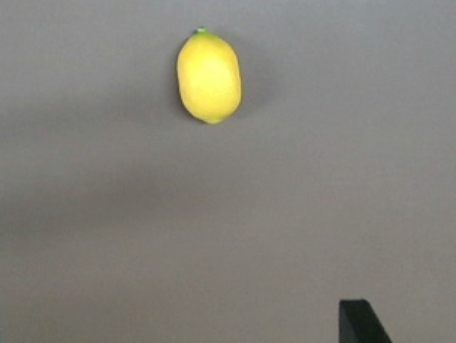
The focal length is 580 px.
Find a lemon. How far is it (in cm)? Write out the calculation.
Pixel: (210, 77)
Edge pixels: (208, 32), (208, 123)
Size in pixels = 123 - 32 = 91 px
Real size ≈ 8.9 cm
Depth = focal length · real size / size in pixels = 580 · 8.9 / 91 = 56.7 cm
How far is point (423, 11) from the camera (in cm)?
58.3
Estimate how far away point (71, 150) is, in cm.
61.2
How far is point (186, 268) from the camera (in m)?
0.632
